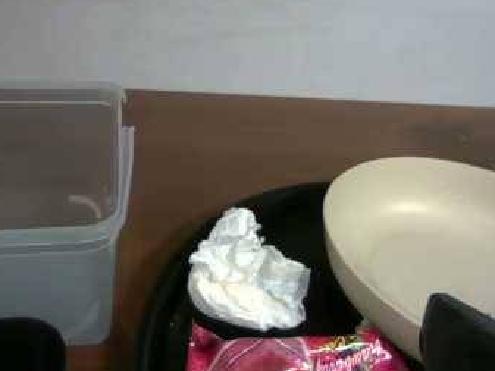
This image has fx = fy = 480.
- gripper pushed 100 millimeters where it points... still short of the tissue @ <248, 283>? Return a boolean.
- true
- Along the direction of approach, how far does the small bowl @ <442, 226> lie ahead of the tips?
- 25.6 centimeters forward.
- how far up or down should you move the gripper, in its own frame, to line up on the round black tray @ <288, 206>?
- Shift 15.0 centimeters down.
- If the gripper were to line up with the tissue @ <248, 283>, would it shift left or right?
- Looks like right.
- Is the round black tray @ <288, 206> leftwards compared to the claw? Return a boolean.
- false
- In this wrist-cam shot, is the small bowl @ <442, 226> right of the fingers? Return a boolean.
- true
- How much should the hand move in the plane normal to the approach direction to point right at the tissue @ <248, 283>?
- Shift 3.2 centimeters right and 13.1 centimeters down.
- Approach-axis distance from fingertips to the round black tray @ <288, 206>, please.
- 27.9 centimeters forward.
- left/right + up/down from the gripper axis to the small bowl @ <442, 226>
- You'd move 20.3 centimeters right and 15.6 centimeters down.
